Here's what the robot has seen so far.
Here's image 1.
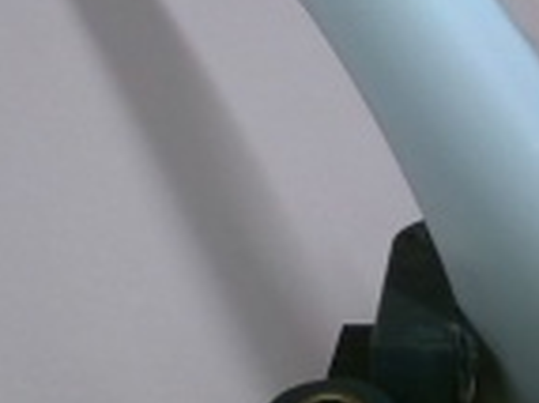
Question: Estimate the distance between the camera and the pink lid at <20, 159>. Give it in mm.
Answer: About 183 millimeters.

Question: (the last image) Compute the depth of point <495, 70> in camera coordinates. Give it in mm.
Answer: About 70 millimeters.

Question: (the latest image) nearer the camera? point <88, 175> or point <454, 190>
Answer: Point <454, 190>.

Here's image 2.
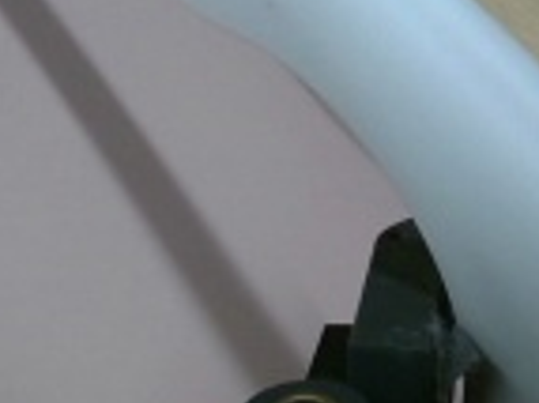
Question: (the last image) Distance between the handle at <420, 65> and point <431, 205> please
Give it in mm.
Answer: About 13 millimeters.

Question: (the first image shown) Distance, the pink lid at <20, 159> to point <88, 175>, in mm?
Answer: About 15 millimeters.

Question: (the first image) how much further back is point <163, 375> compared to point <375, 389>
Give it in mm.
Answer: About 73 millimeters.

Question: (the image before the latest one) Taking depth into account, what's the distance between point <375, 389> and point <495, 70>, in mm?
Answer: About 31 millimeters.

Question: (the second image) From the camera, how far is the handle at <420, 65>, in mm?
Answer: About 77 millimeters.

